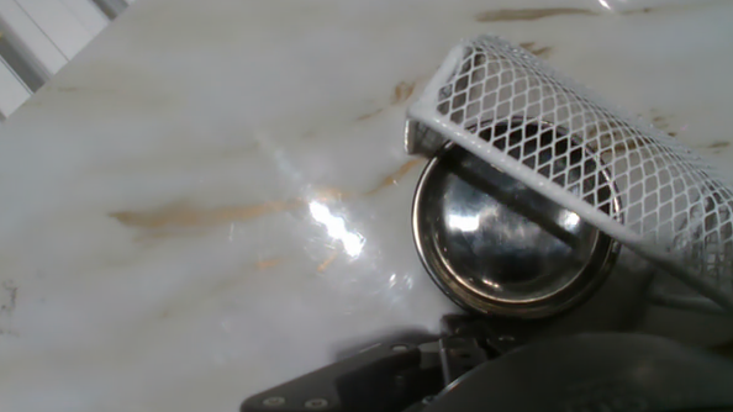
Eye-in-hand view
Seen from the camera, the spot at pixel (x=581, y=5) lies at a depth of 0.232 m.
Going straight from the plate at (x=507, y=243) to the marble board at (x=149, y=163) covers 0.150 m.
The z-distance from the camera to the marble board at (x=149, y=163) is 0.233 m.
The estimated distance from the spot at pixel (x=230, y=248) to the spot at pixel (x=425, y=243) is 0.079 m.
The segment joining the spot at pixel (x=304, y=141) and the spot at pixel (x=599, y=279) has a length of 0.129 m.
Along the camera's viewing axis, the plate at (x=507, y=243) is 0.222 m out.
